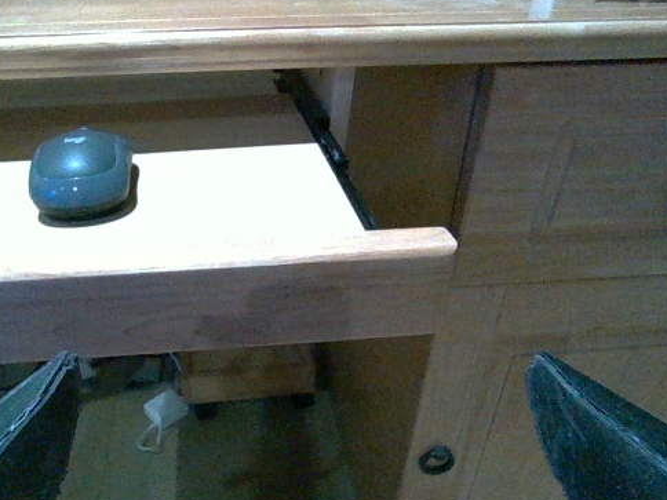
lateral move to align with the mouse (mm; positive means right) ... -104
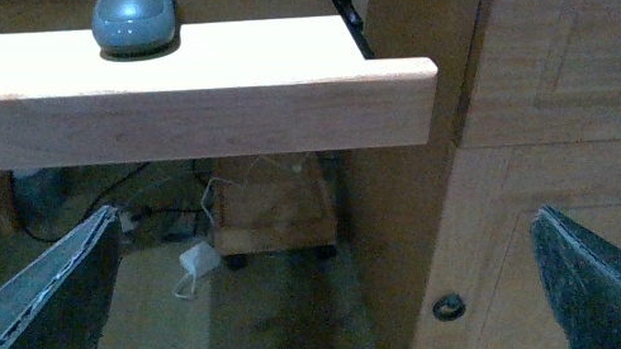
lateral move to align with the mouse (mm; use signs: + is right) ... -103
